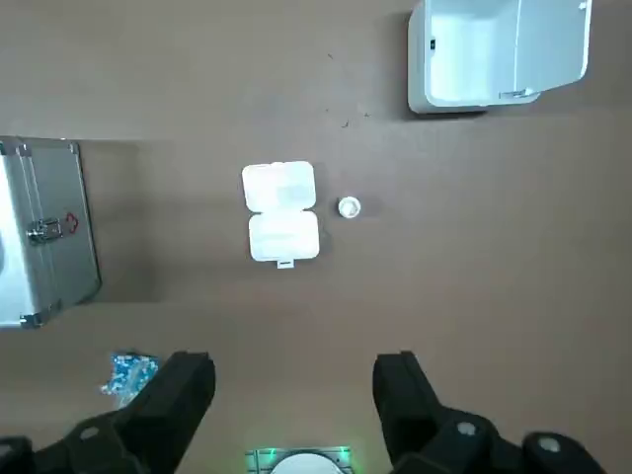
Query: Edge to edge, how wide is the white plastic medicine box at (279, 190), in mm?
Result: 97 mm
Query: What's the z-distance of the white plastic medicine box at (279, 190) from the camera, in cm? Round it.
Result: 60 cm
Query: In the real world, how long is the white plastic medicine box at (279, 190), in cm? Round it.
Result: 16 cm
